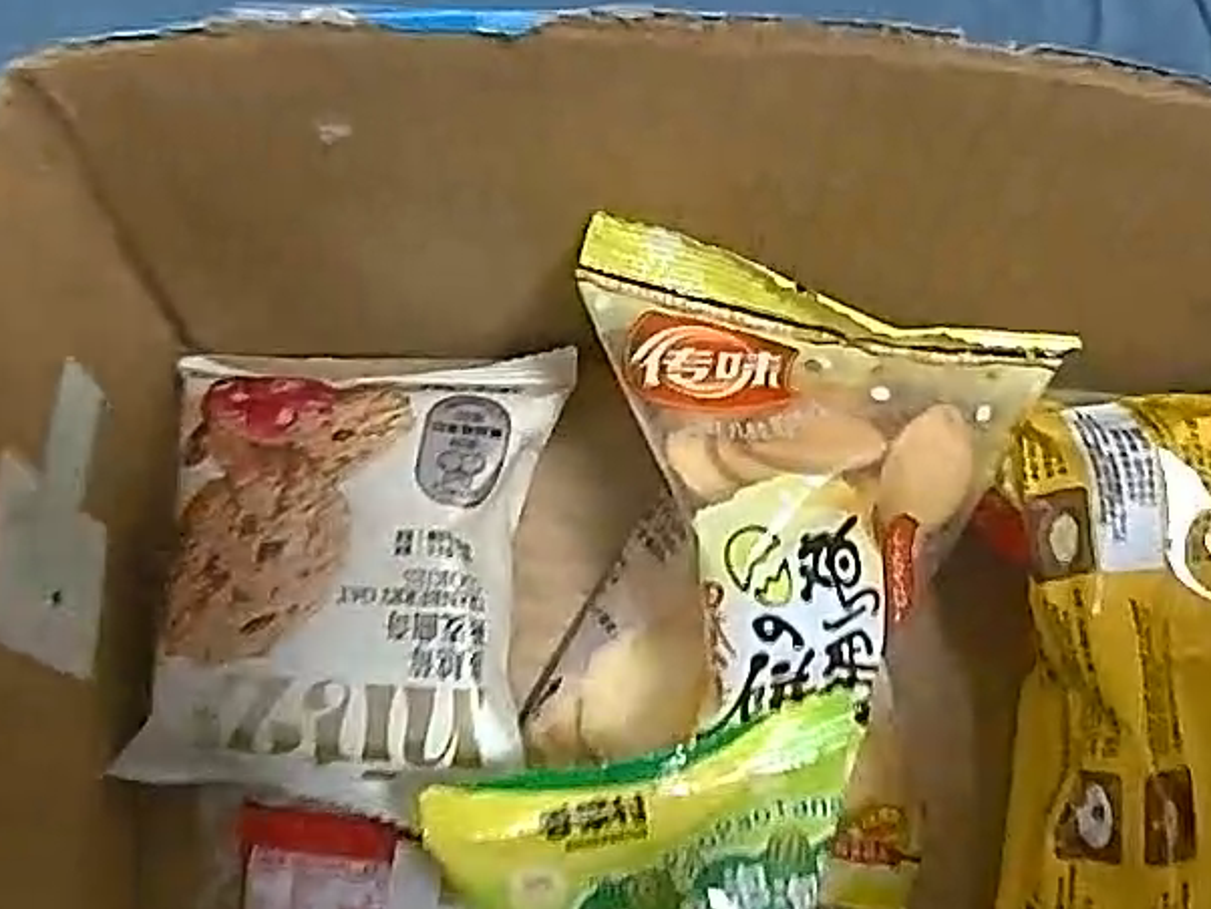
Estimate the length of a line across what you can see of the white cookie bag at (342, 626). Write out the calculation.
True span ≈ 8.6 cm
Opposite edges: (314, 804), (384, 361)
Span in pixels = sqrt((384 - 314)^2 + (804 - 361)^2) = 448 px
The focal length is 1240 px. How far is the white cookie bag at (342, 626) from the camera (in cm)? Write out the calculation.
Distance from the camera = focal length * true span / span in pixels = 1240 * 8.6 / 448 = 23.8 cm
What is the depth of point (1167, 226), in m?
0.190
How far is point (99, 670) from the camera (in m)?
0.212
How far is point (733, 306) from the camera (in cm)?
20.2
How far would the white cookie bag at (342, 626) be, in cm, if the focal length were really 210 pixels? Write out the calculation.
Distance from the camera = focal length * true span / span in pixels = 210 * 8.6 / 448 = 4.0 cm
